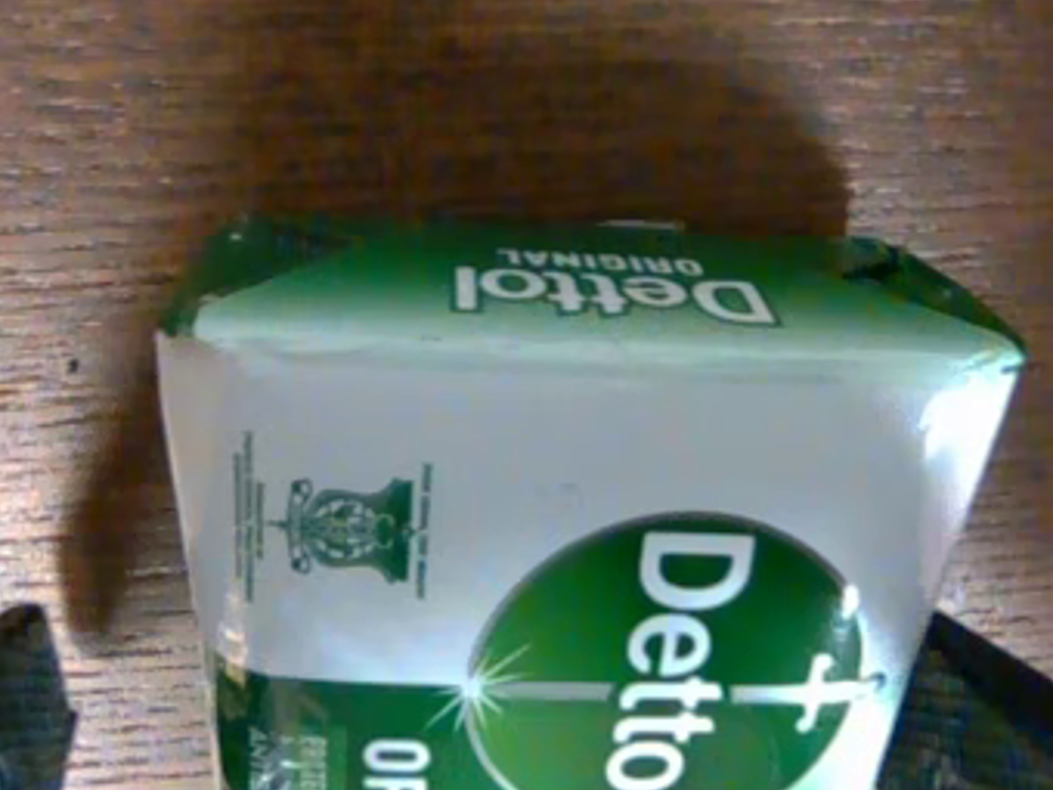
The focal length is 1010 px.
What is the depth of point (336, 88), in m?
0.080
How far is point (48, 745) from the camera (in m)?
0.092
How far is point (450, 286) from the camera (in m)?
0.066
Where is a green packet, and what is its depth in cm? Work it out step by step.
Position in the image: (577, 453)
Endpoints: (184, 537), (955, 537)
Span in pixels = 955 - 184 = 771 px
True span ≈ 5.1 cm
Depth = focal length × true span / span in pixels = 1010 × 5.1 / 771 = 6.7 cm
